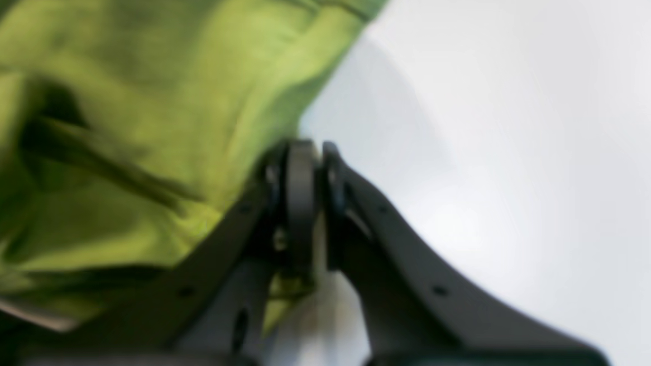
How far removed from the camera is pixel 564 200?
0.439 ft

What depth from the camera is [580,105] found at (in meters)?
0.13

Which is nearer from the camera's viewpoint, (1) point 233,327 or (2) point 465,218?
(1) point 233,327

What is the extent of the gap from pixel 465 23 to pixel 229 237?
0.13m

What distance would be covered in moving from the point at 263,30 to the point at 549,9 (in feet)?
0.38

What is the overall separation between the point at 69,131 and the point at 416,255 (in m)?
0.14

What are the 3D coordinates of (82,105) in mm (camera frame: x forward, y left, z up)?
(116, 95, 30)

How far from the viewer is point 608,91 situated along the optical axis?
0.429 feet

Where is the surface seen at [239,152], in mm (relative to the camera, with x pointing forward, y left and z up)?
(113, 32, 11)

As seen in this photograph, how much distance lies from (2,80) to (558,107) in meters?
0.22

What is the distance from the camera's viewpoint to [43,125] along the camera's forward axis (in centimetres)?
11.6

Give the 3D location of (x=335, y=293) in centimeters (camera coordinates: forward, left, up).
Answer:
(13.5, -0.4, -4.9)

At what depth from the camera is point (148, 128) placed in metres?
0.12

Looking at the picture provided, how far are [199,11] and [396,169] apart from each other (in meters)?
0.10

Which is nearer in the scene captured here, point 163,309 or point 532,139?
point 163,309

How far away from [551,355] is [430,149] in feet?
0.33

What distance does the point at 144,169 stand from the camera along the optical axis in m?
0.12

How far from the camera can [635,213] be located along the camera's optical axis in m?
0.13

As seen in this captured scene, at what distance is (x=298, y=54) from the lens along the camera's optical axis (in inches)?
4.49

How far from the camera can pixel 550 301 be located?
136 mm

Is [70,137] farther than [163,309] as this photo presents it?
Yes
